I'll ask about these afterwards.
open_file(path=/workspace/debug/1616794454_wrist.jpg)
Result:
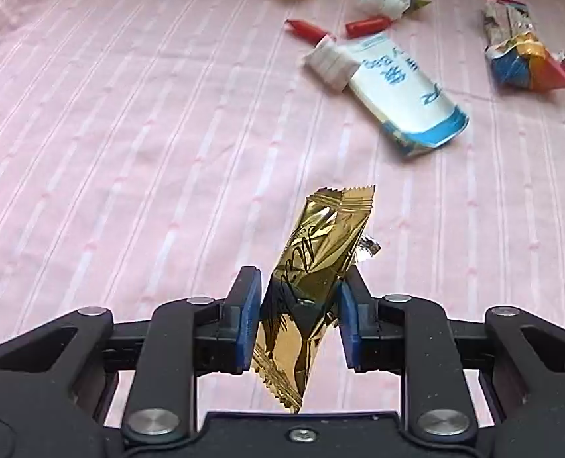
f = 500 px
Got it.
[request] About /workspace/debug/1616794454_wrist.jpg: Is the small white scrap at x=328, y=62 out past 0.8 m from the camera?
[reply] no
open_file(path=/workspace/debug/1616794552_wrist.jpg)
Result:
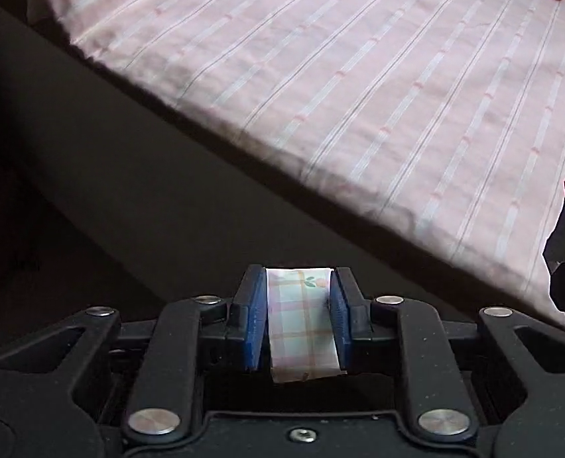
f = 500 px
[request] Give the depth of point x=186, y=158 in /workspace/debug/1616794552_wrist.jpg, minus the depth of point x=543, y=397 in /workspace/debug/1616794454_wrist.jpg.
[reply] 0.363 m
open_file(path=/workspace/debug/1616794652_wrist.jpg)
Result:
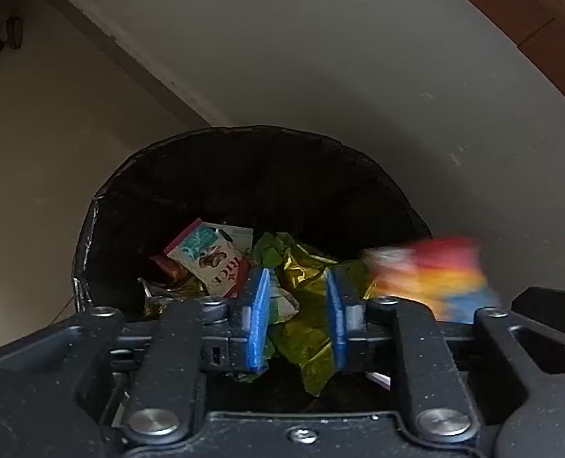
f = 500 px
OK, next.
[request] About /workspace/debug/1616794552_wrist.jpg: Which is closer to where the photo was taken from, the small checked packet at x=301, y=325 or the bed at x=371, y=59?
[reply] the small checked packet
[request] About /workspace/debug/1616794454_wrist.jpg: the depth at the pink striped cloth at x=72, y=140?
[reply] 0.313 m
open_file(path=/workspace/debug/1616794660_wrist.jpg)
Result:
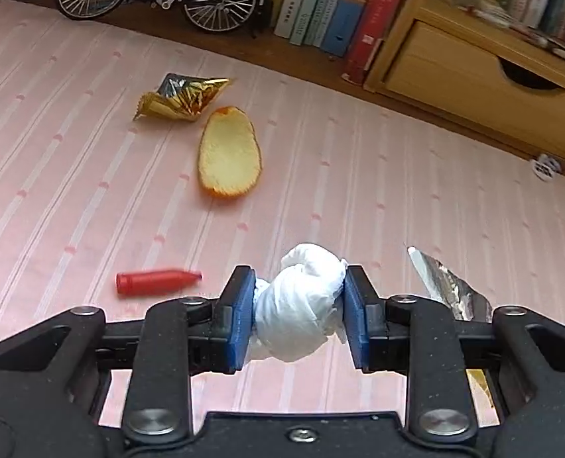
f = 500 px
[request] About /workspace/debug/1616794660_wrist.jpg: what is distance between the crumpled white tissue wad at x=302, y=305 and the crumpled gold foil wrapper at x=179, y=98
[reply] 0.216 m
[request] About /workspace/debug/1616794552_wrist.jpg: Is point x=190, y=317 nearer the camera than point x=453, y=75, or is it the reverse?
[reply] point x=190, y=317
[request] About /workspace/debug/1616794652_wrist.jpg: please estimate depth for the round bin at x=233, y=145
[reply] 0.396 m
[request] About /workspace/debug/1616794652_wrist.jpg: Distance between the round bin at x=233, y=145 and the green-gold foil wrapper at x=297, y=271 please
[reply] 0.162 m
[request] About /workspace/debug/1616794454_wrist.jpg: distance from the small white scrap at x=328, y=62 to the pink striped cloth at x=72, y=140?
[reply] 0.189 m
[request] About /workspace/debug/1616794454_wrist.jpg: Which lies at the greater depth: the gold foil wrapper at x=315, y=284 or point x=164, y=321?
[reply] the gold foil wrapper at x=315, y=284
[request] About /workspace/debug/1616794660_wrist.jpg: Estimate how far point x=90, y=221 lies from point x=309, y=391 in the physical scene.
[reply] 0.154 m
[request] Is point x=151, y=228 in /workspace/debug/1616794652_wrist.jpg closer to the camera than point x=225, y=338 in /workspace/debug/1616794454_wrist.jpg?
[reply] no
